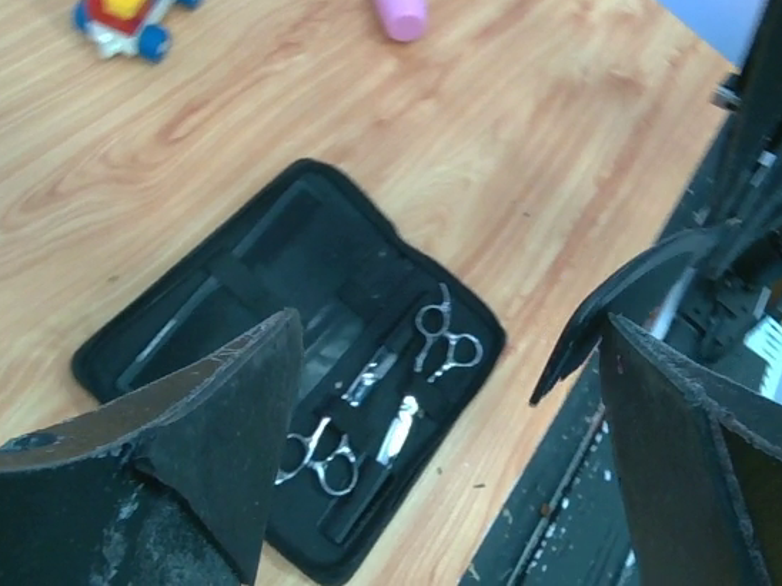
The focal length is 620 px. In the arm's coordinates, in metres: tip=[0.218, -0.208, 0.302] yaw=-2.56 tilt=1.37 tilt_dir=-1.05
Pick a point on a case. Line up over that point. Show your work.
Case: pixel (311, 254)
Spot straight below the gripper: (308, 470)
Error right in the picture ~ -0.016 m
Error up in the picture ~ 0.146 m
Picture right, in the arm's axes = (cos(yaw), sin(yaw)) = (cos(-2.56), sin(-2.56)) = (-0.836, -0.549)
Picture up, in the arm's axes = (-sin(yaw), cos(yaw)) = (0.549, -0.836)
Move = error right * picture right + error up * picture up = -0.016 * (-0.836, -0.549) + 0.146 * (0.549, -0.836) = (0.094, -0.113) m
New position = tip + move = (0.218, -0.208) + (0.094, -0.113) = (0.312, -0.321) m
Length of the move = sqrt(0.094**2 + (-0.113)**2) = 0.147 m
Lined up before the move (within 0.02 m)? 0.147 >= 0.02, so no
